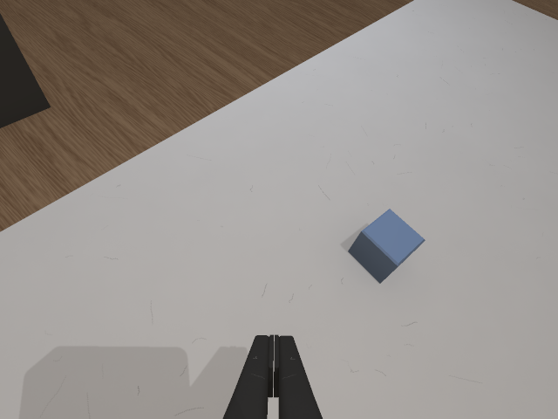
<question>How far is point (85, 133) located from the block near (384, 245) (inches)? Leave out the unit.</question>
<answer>60.3</answer>
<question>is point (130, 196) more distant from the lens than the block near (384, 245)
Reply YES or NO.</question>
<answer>YES</answer>
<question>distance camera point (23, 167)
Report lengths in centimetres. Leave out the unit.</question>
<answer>127.3</answer>
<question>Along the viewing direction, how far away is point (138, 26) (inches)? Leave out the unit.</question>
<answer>75.6</answer>
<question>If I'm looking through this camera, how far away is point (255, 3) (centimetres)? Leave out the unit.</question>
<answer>226.5</answer>
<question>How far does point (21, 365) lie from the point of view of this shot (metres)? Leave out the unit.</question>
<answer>0.184</answer>
